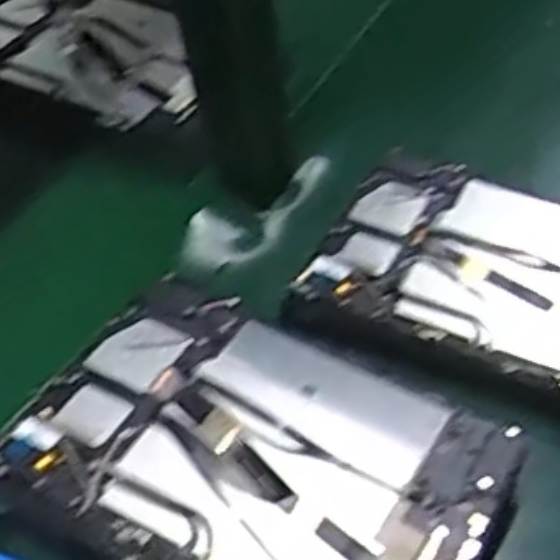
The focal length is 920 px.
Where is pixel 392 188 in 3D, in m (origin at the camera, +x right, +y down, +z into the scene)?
(0.076, -0.061, 0.617)

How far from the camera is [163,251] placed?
2.140 feet

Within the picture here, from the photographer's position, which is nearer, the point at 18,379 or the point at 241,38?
the point at 241,38

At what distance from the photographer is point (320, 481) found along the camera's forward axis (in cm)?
46.4

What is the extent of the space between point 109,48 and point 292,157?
20.1cm

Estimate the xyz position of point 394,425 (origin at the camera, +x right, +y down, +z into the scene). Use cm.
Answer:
(6.1, 7.7, 48.2)

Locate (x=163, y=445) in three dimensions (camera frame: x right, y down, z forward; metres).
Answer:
(-0.058, 0.085, 0.482)

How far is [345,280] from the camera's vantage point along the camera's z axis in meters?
0.571

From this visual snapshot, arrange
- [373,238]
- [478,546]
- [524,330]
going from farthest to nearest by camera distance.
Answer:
[373,238]
[524,330]
[478,546]

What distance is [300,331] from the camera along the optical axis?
578 mm

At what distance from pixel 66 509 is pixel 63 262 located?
21.8 cm

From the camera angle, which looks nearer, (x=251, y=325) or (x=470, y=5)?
(x=251, y=325)

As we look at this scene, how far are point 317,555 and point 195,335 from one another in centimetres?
14.9

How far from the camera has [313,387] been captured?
0.501 metres

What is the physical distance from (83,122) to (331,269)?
23.4 centimetres

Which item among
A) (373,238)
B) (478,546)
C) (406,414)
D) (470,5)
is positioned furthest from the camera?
(470,5)

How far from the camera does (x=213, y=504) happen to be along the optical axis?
461 millimetres

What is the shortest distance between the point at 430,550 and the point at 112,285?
0.310m

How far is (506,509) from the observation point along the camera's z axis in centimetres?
44.6

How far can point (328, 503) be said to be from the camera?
457 millimetres

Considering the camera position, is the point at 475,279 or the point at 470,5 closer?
the point at 475,279

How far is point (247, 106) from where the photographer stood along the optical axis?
1.897ft

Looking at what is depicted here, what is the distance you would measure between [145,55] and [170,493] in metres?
0.398
